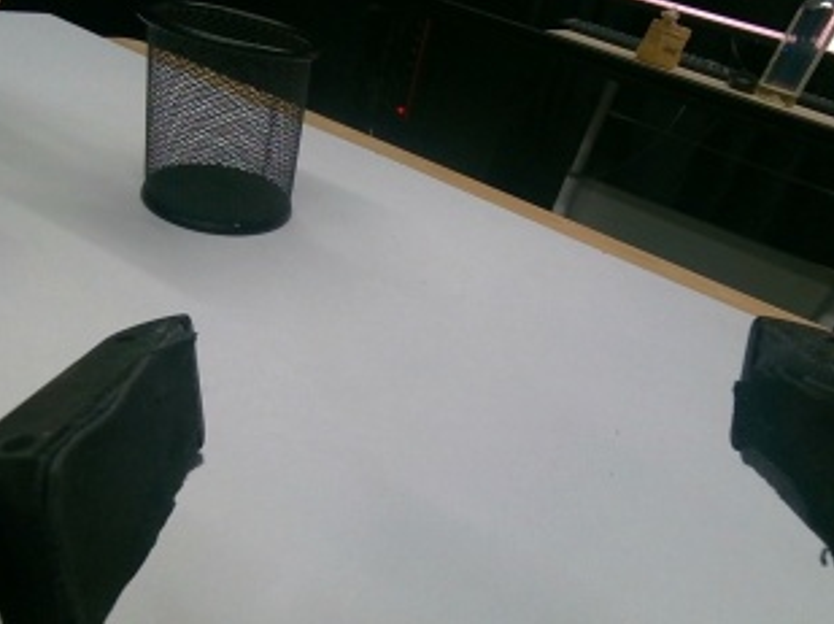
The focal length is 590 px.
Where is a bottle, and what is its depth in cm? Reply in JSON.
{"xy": [813, 22], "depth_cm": 107.1}
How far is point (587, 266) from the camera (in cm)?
40.6
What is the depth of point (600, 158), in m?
1.645
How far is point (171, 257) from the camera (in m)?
0.282
